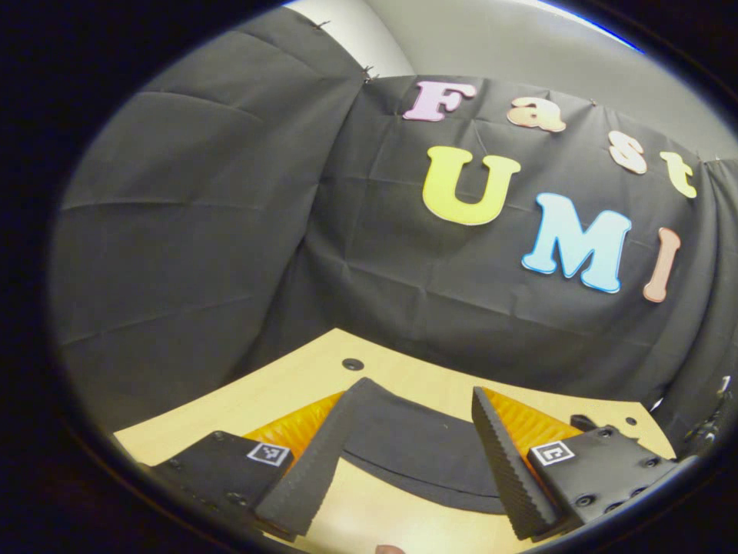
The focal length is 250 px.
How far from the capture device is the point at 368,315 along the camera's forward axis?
1048mm

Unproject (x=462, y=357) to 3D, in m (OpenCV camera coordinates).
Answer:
(0.346, 0.352, 0.836)

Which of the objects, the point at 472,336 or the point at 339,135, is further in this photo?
the point at 339,135

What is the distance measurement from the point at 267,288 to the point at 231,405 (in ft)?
2.86

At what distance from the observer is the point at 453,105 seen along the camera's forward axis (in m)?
0.84

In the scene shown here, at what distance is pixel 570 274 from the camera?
0.63m

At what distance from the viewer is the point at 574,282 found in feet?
2.04

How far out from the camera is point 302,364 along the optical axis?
598 millimetres

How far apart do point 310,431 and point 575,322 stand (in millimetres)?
916

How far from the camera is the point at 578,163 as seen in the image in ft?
1.92

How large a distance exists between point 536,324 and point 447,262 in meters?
0.42

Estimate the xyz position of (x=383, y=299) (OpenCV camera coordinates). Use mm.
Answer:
(61, 107, 1006)

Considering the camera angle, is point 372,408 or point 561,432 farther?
point 372,408

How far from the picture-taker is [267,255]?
1.13m

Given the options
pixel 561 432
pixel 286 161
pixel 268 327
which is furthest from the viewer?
pixel 268 327

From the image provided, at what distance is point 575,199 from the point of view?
0.61 metres

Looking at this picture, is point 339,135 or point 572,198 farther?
point 339,135

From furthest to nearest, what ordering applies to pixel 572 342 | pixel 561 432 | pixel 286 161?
pixel 286 161 > pixel 572 342 > pixel 561 432

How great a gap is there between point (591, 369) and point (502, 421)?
0.95 m

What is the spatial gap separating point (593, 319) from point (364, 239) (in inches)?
39.41

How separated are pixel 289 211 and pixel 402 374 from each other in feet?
3.19

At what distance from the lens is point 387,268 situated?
1.00 m

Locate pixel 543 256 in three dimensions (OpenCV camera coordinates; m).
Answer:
(0.598, -0.084, 0.684)
